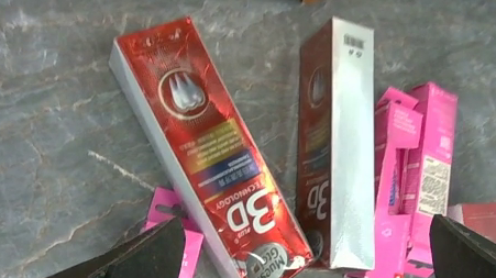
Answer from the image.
the box at (178,97) along-axis offset from the gripper tips	6 inches
the box at (178,97) lateral offset from the gripper axis	3 inches to the left
